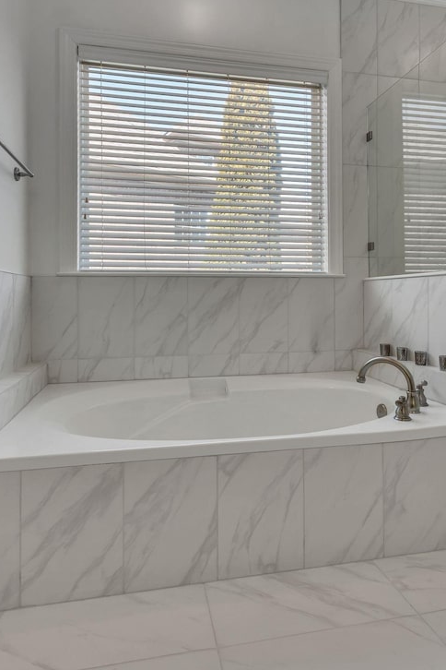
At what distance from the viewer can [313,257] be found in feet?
8.40

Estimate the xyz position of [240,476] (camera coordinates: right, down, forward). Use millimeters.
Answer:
(56, 434, 1467)

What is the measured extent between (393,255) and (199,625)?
6.11 feet

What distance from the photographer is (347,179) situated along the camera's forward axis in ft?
8.35

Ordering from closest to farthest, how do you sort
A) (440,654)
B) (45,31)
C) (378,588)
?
1. (440,654)
2. (378,588)
3. (45,31)

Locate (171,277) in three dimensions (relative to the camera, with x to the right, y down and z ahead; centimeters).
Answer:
(-26, -30, 235)

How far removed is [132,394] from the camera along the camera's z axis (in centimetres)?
213

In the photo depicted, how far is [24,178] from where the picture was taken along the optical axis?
212cm

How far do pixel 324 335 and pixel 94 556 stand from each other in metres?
1.65

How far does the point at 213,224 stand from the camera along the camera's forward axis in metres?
2.39

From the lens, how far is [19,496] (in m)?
1.33

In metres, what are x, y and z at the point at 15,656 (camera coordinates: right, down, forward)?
(-0.50, 0.77, 1.18)

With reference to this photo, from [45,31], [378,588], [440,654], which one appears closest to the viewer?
[440,654]

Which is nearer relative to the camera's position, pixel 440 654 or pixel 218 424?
pixel 440 654

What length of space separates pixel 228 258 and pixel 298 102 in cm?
97

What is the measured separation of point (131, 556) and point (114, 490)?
0.67 ft

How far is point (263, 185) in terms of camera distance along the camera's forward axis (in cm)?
244

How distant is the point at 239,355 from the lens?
2.47 m

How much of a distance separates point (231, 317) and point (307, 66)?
1.44 metres

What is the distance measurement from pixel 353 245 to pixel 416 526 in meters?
1.52

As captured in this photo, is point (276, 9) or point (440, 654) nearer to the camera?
point (440, 654)

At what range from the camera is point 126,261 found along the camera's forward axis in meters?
2.32

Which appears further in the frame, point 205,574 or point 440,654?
point 205,574
